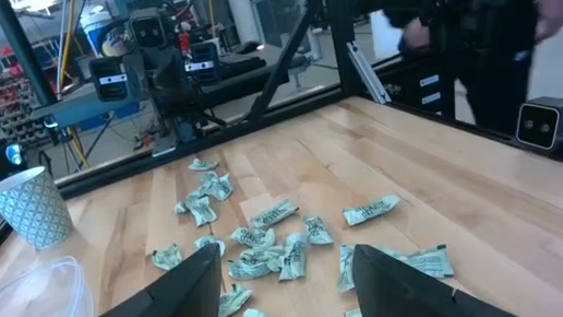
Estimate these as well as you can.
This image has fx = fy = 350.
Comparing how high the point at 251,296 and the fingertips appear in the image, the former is lower.
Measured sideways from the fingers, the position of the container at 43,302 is 0.207 m to the left.
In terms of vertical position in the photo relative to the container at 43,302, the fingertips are further up.
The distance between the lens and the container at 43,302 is 0.322 m.
